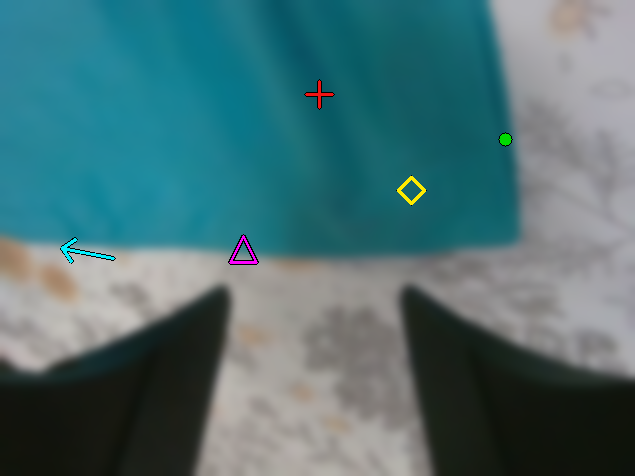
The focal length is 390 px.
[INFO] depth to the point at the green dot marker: 5.8 inches
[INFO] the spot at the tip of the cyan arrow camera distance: 9.5 inches
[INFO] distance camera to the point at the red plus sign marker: 6.3 inches
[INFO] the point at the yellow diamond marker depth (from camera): 6.5 inches
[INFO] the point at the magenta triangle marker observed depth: 7.9 inches
